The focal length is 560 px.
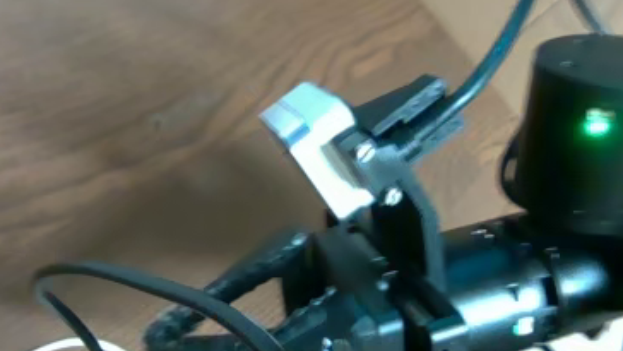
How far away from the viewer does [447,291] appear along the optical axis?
207 mm

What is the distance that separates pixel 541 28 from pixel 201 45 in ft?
1.617

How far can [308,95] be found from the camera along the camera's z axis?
0.188 meters

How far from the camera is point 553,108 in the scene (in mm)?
195

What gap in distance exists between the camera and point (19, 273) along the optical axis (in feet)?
1.093

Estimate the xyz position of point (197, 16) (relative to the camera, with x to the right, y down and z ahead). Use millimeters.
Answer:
(-111, -155, 539)

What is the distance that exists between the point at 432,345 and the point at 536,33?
704 millimetres

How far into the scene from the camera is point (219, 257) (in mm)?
419

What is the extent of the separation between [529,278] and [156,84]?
1.148 ft

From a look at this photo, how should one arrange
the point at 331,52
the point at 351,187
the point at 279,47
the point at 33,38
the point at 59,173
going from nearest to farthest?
the point at 351,187 → the point at 59,173 → the point at 33,38 → the point at 279,47 → the point at 331,52

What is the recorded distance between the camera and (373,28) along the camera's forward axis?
0.723m

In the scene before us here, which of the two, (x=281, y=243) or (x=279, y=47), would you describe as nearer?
(x=281, y=243)

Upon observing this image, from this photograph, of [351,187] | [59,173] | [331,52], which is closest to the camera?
[351,187]

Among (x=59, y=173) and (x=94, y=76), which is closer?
(x=59, y=173)

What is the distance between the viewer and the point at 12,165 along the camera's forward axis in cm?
36.4

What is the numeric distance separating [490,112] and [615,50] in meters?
0.602

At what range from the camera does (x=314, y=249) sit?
22.6 centimetres

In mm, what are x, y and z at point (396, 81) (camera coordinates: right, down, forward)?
(104, -116, 687)

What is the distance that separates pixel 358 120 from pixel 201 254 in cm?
26.6

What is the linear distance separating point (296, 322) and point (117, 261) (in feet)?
0.739

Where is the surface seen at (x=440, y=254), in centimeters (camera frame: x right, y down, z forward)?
(4.5, 2.8, 19.5)

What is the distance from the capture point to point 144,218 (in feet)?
1.311

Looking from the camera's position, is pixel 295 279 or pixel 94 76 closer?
pixel 295 279
